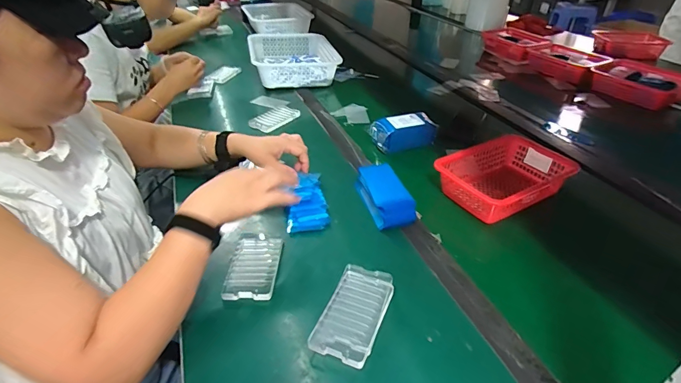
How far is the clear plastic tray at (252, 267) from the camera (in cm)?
56.6
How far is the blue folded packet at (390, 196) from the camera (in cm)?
66.2
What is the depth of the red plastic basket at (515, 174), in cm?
71.2
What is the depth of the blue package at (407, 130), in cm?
84.1
